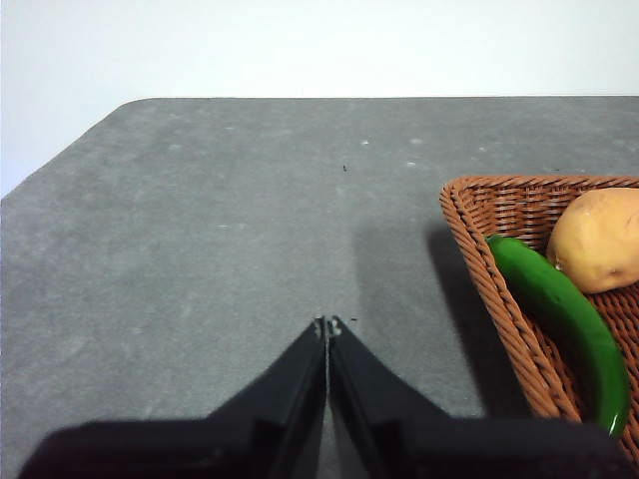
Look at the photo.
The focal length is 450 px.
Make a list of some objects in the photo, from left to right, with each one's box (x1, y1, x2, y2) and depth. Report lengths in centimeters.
brown wicker basket: [440, 176, 639, 468], 34.8 cm
green cucumber: [486, 235, 630, 437], 25.7 cm
yellow potato: [546, 188, 639, 293], 27.9 cm

